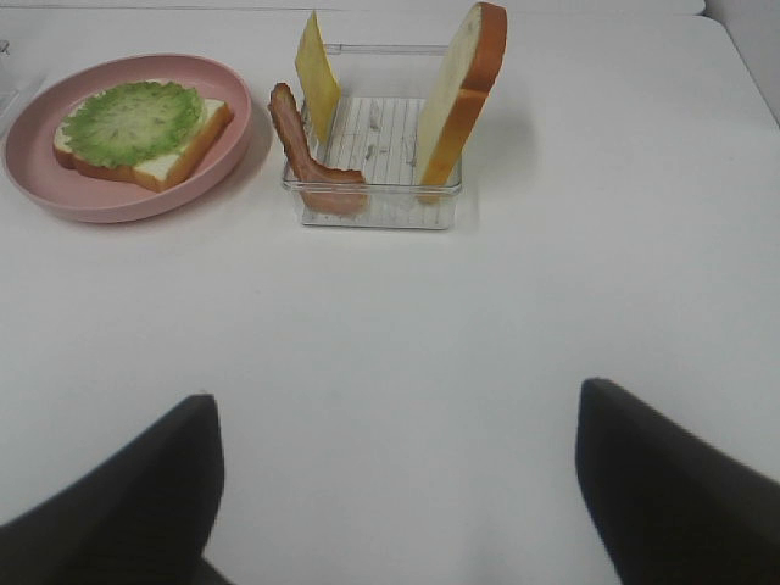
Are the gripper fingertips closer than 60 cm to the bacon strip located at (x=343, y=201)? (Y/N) Y
